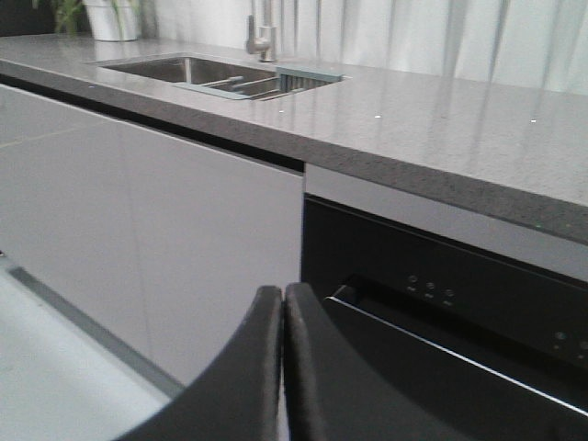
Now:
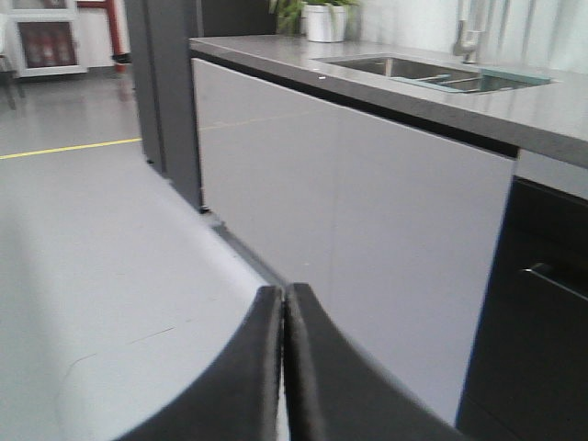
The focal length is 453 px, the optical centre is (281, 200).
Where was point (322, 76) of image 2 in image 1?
[90, 85]
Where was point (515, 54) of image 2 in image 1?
[311, 49]
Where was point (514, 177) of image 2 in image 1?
[305, 195]
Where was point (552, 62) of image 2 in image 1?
[345, 55]
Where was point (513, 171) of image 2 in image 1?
[303, 188]
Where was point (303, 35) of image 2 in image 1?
[90, 33]
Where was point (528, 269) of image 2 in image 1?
[332, 297]
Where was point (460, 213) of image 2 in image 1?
[261, 237]
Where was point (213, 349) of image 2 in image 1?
[8, 437]
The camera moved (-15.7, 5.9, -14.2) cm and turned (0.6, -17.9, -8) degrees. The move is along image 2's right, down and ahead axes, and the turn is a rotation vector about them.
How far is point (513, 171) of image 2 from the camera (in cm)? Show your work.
In image 1: (303, 188)
Lens distortion: small
With the camera's turn undone = (303, 188) rotated by (-0.6, 17.9, 8) degrees = (453, 206)
Parallax in x = 453 − 513 = -60 px
Pixels from centre = 453 − 281 = 172 px
Depth = (focal length × move right − pixels from centre × move ahead) ÷ parallax = (453 × (-15.7) − 172 × (-14.2)) ÷ (-60) = (-7112.1 − (-2442.4)) ÷ (-60) = -4669.7 ÷ (-60) = 77.8 cm
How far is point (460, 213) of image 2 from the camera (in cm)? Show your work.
In image 1: (261, 237)
Lens distortion: small
With the camera's turn undone = (261, 237) rotated by (-0.6, 17.9, 8) degrees = (399, 250)
Parallax in x = 399 − 460 = -61 px
Pixels from centre = 399 − 281 = 118 px
Depth = (focal length × move right − pixels from centre × move ahead) ÷ parallax = (453 × (-15.7) − 118 × (-14.2)) ÷ (-61) = (-7112.1 − (-1675.6)) ÷ (-61) = -5436.5 ÷ (-61) = 89.1 cm
